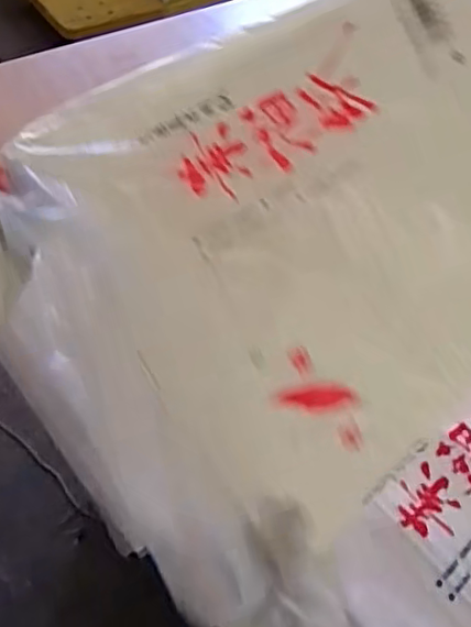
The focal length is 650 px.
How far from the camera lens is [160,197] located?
0.49 m

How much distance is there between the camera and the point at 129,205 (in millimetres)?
479

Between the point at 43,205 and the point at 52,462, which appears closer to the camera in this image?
the point at 43,205

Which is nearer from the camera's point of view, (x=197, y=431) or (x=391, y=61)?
(x=197, y=431)

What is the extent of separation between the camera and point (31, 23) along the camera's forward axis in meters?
2.12

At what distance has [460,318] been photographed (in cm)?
61.6

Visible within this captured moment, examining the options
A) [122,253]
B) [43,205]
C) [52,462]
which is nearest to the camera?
[43,205]

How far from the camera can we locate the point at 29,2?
6.803 feet

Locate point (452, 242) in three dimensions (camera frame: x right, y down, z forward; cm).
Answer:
(21.0, -7.0, 62.0)

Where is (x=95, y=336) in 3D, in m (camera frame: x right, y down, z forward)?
(-0.099, 0.013, 0.479)

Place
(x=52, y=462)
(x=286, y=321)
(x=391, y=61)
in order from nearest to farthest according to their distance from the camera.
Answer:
(x=286, y=321), (x=391, y=61), (x=52, y=462)

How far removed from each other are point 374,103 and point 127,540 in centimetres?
46.8

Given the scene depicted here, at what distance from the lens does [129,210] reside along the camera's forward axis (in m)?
0.48

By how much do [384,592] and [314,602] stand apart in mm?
176

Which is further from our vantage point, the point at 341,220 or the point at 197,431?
the point at 341,220

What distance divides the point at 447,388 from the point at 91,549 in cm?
95.0

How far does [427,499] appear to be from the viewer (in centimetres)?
67.4

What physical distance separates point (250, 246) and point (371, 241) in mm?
120

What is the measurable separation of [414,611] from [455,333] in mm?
242

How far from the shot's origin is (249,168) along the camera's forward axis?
1.769 ft

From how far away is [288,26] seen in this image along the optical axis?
1.827ft

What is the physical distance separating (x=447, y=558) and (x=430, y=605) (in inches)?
1.76

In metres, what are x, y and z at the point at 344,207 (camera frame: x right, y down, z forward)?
(0.097, -0.095, 0.566)
